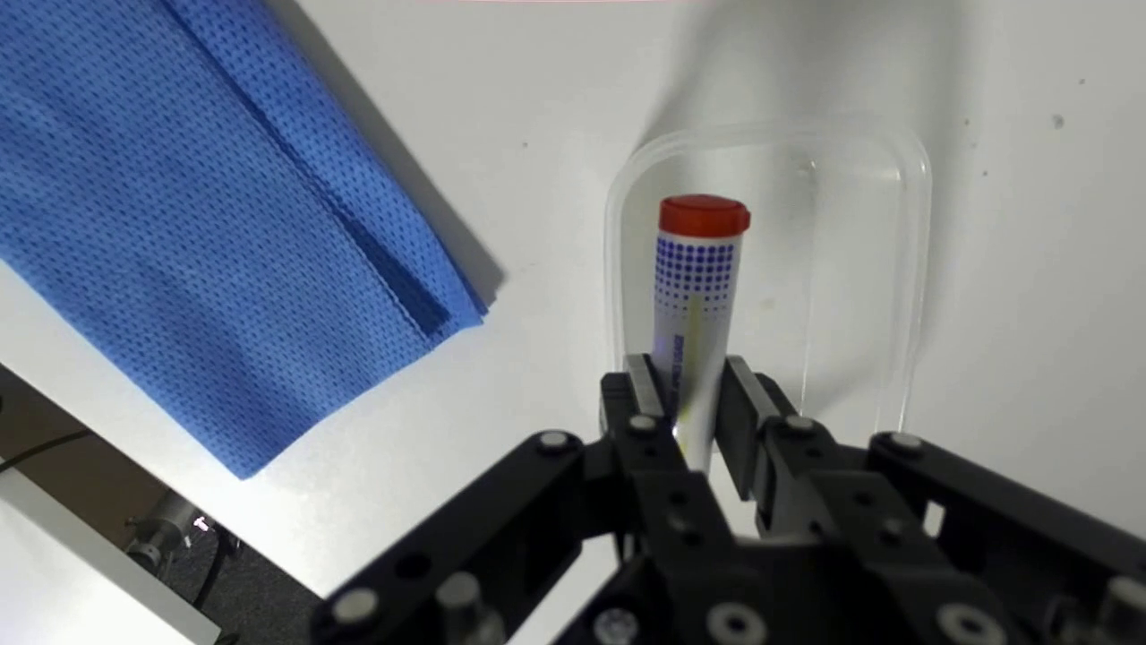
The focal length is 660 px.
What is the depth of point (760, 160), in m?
0.263
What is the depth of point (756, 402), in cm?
14.2
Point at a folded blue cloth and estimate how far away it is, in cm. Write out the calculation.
Pixel: (224, 224)
Endpoints: (48, 303), (332, 94)
Size in the image = √((332 − 48)² + (303 − 94)²) = 353 px
True size ≈ 13.0 cm
Distance from the camera = focal length × true size / size in the image = 660 × 13.0 / 353 = 24.3 cm
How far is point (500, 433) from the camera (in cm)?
29.5
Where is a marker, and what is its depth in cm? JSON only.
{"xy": [697, 278], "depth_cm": 14.8}
